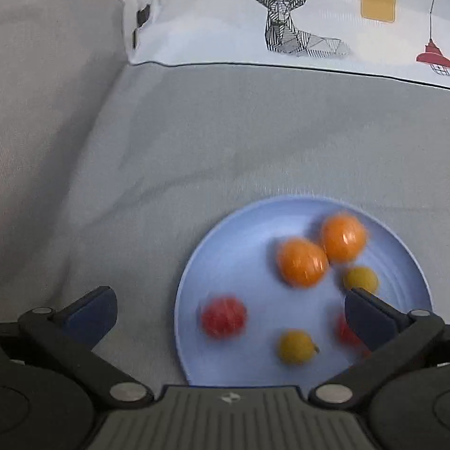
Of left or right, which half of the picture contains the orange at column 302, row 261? right
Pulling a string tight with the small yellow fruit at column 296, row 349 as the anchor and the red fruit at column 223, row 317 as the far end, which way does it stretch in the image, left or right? left
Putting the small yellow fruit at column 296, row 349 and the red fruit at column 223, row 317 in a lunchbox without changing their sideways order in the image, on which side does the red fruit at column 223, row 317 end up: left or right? left
